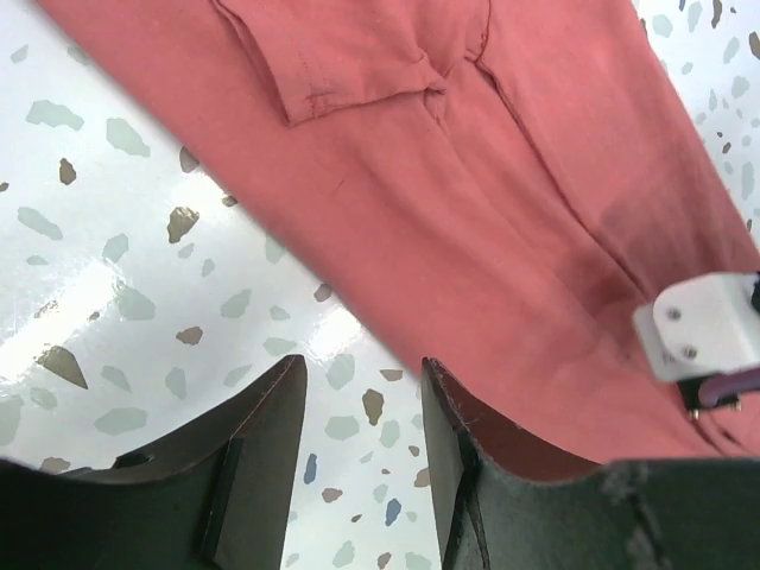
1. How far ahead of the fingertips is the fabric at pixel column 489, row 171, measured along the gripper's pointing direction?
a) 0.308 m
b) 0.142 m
b) 0.142 m
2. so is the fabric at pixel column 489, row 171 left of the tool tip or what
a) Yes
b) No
b) No
